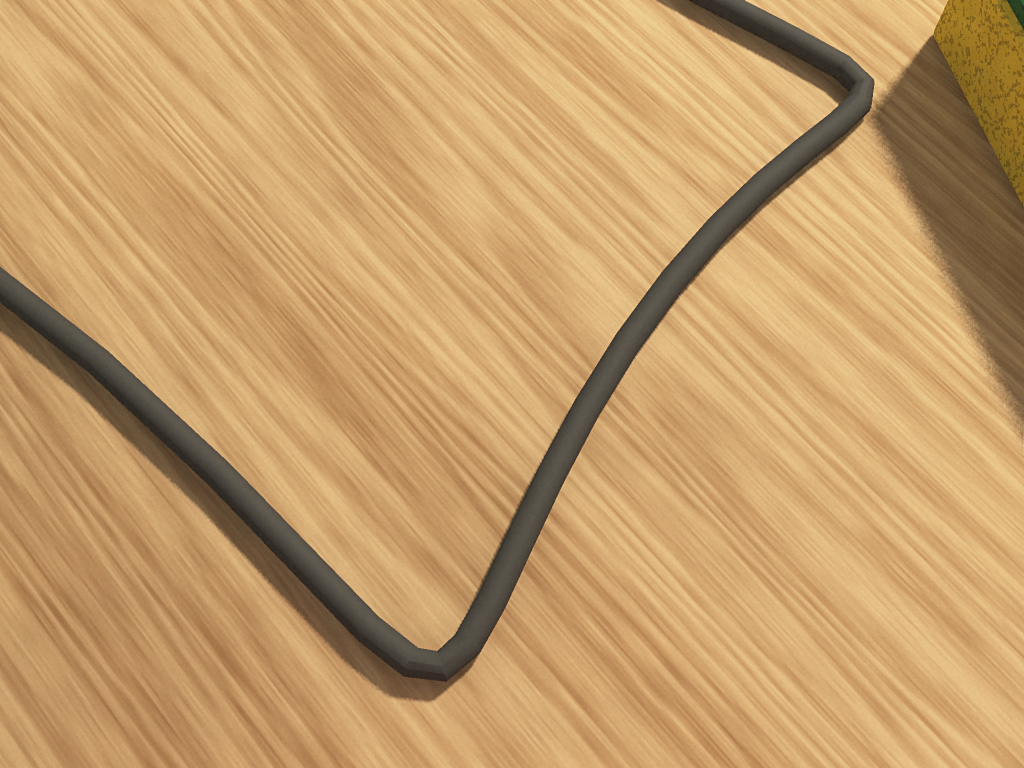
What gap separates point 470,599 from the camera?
261 millimetres

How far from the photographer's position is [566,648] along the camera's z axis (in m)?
0.257

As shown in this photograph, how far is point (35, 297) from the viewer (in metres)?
0.282

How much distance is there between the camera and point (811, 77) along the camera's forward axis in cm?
31.5

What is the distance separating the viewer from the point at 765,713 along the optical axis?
252 millimetres

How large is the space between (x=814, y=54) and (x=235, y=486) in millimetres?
170

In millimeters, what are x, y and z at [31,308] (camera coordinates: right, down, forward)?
(-104, -16, 280)

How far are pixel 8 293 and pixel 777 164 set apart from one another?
0.572 feet

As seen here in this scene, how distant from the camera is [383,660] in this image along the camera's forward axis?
9.96 inches

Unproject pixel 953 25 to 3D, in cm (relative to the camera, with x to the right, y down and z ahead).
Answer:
(10.5, -8.5, 30.8)

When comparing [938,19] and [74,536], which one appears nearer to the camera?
[74,536]

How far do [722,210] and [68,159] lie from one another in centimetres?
15.3

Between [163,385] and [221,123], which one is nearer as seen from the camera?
[163,385]

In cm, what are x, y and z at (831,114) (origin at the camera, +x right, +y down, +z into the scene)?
(7.5, -6.3, 30.4)

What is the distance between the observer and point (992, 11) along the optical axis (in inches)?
11.42

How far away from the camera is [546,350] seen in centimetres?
28.4

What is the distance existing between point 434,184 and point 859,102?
102 mm

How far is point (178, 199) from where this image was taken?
29.9 cm

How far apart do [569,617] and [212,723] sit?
0.073m

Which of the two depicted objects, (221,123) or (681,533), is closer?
(681,533)

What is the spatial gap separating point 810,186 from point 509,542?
0.371 feet
